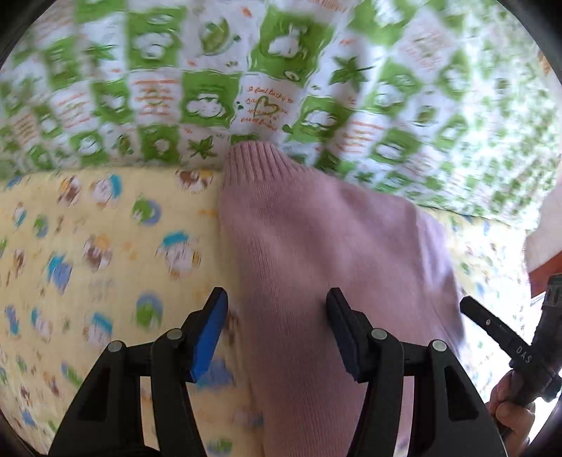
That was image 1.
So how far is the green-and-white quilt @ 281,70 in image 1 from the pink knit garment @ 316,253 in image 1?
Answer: roughly 114mm
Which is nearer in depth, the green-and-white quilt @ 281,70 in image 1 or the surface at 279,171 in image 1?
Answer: Looks like the green-and-white quilt @ 281,70 in image 1.
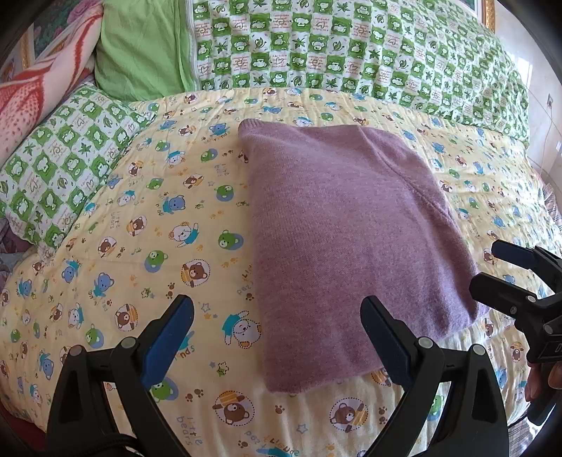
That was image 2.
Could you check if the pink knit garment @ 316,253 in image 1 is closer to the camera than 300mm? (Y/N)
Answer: Y
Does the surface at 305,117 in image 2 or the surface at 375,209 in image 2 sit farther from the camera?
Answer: The surface at 305,117 in image 2 sits farther back.
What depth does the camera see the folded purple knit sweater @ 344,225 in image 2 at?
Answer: Roughly 161mm from the viewpoint.
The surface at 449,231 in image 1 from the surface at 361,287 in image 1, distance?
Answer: Roughly 213mm.
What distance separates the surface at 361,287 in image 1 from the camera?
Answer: The camera is 132mm from the surface at 361,287 in image 1.
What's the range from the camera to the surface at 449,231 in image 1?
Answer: Close to 231mm.
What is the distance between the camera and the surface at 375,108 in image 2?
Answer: That's 367mm.
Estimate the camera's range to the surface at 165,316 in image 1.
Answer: About 124mm from the camera.
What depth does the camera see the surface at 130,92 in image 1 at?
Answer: Maybe 96mm.
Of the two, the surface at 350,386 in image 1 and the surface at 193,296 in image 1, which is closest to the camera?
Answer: the surface at 350,386 in image 1
